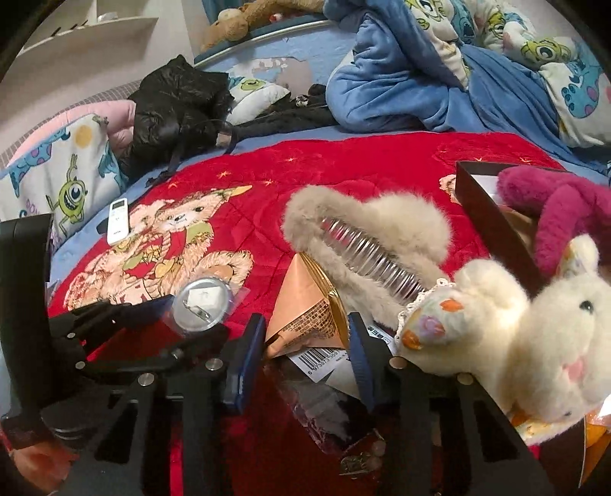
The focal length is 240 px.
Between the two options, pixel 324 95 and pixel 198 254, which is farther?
pixel 324 95

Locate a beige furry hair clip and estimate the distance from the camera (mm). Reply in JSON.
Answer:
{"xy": [366, 232], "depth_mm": 103}

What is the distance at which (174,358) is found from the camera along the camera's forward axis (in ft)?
0.341

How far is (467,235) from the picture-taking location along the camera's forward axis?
16.9cm

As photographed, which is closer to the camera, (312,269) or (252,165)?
(312,269)

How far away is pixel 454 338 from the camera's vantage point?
0.060 metres

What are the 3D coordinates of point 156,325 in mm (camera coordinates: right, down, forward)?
(-122, 55, 160)

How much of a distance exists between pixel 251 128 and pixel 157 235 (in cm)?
62.4

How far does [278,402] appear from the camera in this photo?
0.337ft

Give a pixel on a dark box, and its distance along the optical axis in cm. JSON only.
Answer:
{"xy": [477, 190], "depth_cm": 15.8}

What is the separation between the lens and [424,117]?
45.3 cm

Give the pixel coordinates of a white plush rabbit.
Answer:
(535, 327)

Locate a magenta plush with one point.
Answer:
[553, 206]

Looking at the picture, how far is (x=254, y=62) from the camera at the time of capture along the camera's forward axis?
0.831 metres

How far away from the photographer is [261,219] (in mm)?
258

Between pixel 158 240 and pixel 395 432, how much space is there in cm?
32.1

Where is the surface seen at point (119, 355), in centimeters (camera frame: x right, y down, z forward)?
(-15.5, 8.1, 13.8)

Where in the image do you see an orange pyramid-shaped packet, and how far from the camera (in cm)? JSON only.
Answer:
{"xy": [305, 311], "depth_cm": 10.6}

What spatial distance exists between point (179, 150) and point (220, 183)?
0.456 m

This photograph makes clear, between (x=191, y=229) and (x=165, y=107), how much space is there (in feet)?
2.335

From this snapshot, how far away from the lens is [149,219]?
339mm

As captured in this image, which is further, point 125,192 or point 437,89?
point 125,192
